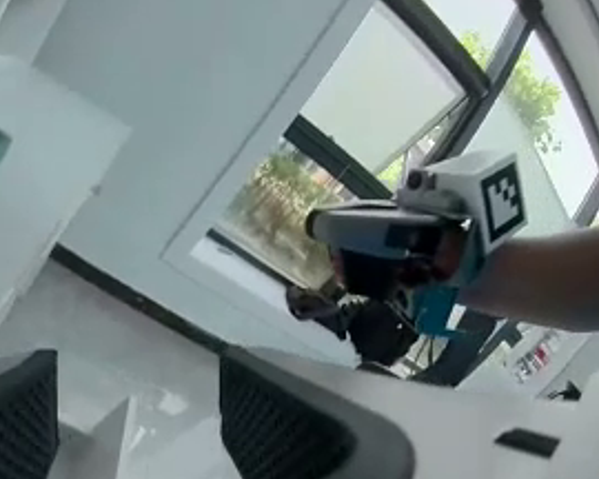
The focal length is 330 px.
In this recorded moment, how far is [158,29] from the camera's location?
979 millimetres

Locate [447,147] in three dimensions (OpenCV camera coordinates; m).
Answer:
(0.842, -0.480, 1.958)

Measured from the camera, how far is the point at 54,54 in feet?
2.808

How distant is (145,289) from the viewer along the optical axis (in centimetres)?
144.0

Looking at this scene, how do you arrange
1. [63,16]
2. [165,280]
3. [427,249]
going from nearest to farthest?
[427,249] → [63,16] → [165,280]

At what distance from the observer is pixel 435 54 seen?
176.5 cm

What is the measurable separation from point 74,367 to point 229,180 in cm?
95.0

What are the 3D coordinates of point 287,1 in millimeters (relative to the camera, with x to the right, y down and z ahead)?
(24, -867, 1114)

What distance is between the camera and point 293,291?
200.6 cm

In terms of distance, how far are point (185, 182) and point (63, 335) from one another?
784 millimetres

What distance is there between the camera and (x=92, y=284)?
1335 mm

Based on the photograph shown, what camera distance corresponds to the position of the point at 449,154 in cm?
195.0

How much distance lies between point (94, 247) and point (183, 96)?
75.5 cm

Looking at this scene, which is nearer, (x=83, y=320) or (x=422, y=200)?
(x=422, y=200)

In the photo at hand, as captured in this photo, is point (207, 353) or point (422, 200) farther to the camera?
point (207, 353)

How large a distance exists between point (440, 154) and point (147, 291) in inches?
68.06

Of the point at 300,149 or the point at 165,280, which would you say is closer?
the point at 165,280

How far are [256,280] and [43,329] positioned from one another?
110.4cm

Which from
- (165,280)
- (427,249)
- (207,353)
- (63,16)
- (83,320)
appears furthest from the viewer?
(207,353)

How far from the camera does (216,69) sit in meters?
1.130

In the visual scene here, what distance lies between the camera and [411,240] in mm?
300

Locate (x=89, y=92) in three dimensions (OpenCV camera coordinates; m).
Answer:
(-0.722, -0.547, 0.973)

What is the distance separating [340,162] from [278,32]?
825 millimetres
